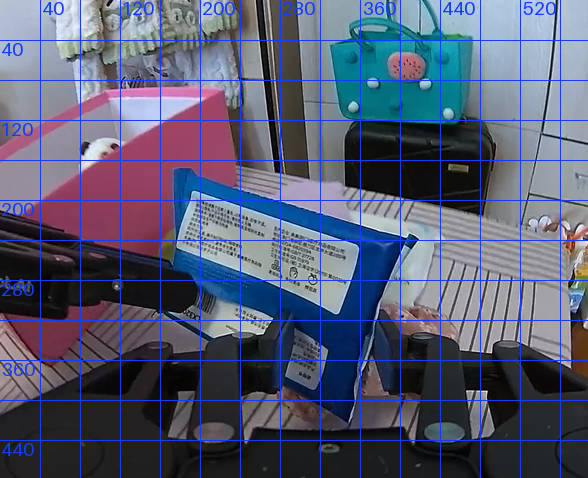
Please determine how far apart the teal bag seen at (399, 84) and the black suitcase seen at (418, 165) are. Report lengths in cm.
The distance is about 18.8 cm.
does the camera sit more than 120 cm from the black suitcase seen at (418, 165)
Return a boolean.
False
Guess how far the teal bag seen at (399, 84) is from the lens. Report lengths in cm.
79.9 cm from the camera.
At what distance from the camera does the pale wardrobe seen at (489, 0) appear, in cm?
The pale wardrobe seen at (489, 0) sits about 72.4 cm away.
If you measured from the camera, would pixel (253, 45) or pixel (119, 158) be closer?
Pretty sure it's pixel (119, 158).
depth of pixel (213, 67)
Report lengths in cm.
It's about 122.8 cm away.
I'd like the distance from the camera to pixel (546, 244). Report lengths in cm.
30.3 cm or so.
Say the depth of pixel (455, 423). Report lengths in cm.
I'd estimate 5.7 cm.
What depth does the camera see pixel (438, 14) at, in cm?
The camera is 80.7 cm from pixel (438, 14).
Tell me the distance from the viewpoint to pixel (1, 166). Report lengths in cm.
Roughly 33.5 cm from the viewpoint.
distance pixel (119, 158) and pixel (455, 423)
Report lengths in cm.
It's about 28.2 cm.
